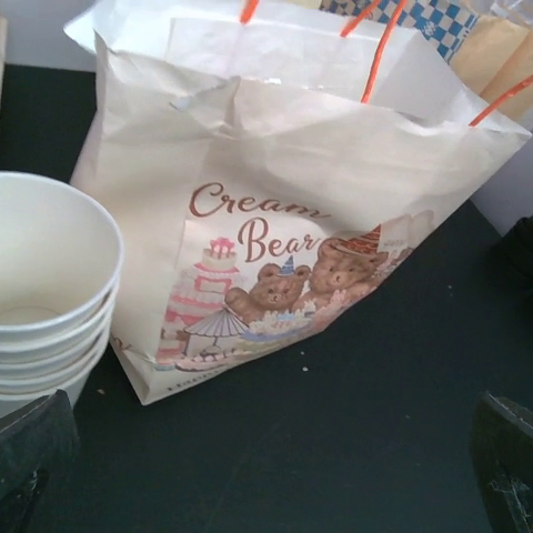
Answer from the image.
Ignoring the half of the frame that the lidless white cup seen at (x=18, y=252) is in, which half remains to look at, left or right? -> right
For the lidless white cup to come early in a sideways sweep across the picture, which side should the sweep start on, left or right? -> left
